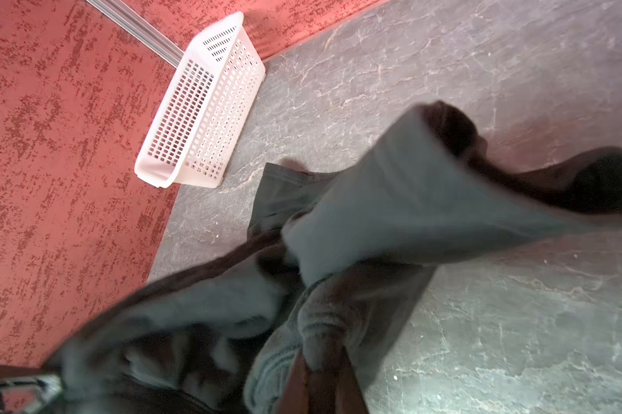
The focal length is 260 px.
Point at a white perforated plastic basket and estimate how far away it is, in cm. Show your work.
Pixel: (210, 93)
Opposite edges: (174, 181), (242, 14)
Apparent size = sqrt((242 - 174)**2 + (181 - 14)**2) = 180 px
True size ~ 32.2 cm
Depth = focal length * true size / apparent size = 260 * 32.2 / 180 = 46.5 cm
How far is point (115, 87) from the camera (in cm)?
62.6
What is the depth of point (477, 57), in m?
0.295
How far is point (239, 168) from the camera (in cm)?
53.9
